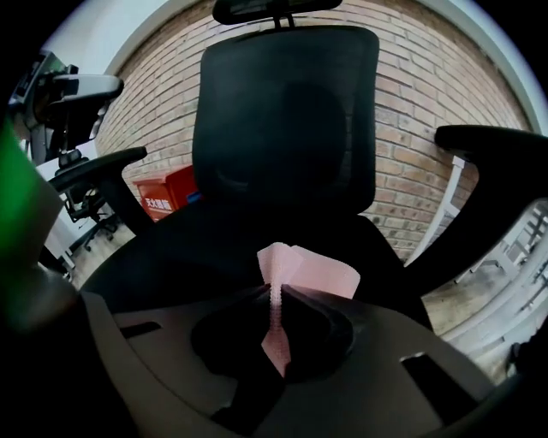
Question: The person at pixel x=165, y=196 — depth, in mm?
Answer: can't see any person

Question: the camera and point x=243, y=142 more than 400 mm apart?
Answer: no

